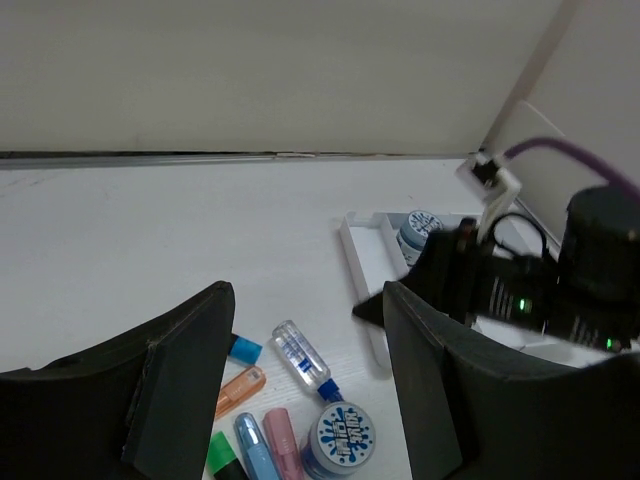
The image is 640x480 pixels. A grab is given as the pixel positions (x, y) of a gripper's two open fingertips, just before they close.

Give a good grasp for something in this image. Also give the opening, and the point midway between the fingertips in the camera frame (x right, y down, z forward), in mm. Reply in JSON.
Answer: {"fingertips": [[243, 369], [252, 336]], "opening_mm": 44, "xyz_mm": [-91, 130, 478]}

